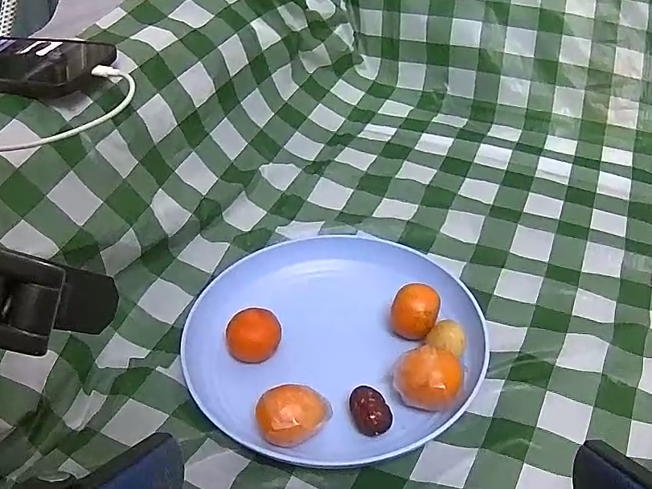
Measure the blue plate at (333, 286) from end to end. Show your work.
Real size ≈ 20.0 cm
Endpoints: (181, 351), (488, 351)
Apparent size = 488 - 181 = 307 px
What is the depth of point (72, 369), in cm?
36.0
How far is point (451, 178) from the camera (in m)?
0.56
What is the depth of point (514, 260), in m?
0.48
